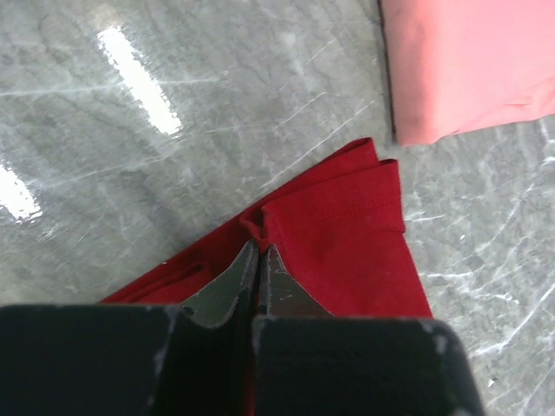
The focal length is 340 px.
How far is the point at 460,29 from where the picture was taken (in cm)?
18.1

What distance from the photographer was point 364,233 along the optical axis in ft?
0.708

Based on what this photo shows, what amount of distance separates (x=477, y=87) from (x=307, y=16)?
110 millimetres

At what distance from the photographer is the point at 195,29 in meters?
0.157

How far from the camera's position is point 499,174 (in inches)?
10.70

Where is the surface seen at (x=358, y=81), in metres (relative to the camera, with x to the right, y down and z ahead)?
(0.049, -0.076, 0.199)

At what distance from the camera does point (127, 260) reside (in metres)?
0.166

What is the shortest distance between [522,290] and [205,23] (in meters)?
0.359

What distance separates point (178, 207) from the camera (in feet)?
0.562

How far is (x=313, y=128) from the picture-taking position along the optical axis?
0.635 ft

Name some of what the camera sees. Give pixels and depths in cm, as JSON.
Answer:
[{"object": "pinched red cloth", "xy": [335, 251], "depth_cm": 21.1}]

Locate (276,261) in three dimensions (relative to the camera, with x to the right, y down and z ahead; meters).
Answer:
(0.000, 0.018, 0.118)

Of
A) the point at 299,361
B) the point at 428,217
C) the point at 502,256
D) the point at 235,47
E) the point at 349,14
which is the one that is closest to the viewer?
the point at 299,361

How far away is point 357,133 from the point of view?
0.207m

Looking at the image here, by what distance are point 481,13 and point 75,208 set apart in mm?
236

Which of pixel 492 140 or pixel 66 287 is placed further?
pixel 492 140

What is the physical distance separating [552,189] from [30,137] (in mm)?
395

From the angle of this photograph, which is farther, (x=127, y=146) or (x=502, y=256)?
(x=502, y=256)
